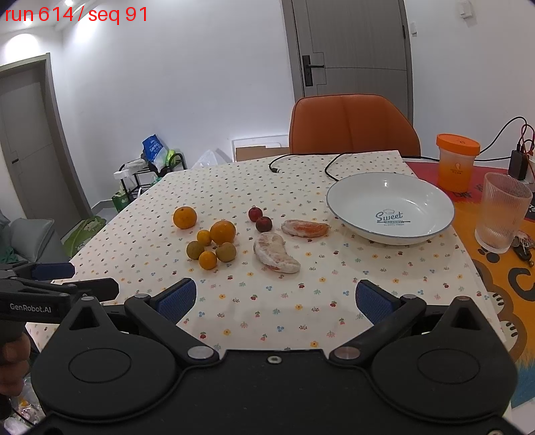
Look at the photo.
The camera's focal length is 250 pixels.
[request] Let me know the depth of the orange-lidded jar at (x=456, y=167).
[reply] 39.9 centimeters
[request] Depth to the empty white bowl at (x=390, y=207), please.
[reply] 39.3 centimeters
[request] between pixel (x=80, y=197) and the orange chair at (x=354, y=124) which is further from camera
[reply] pixel (x=80, y=197)
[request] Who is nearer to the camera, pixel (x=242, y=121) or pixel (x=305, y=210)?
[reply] pixel (x=305, y=210)
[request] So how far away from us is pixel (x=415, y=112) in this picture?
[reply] 150.8 centimeters
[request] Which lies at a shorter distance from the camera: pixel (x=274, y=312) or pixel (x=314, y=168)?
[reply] pixel (x=274, y=312)
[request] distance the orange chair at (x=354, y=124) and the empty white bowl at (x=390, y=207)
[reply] 51.1 centimeters
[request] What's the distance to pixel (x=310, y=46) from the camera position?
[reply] 143.1 centimeters
